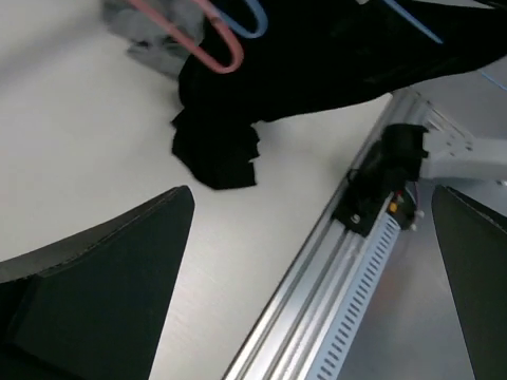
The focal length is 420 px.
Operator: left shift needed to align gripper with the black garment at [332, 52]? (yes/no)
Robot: No
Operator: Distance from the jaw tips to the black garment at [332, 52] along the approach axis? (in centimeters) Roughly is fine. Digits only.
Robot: 29
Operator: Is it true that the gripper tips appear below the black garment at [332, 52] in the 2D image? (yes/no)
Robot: Yes
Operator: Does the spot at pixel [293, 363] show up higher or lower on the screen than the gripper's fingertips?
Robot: Lower
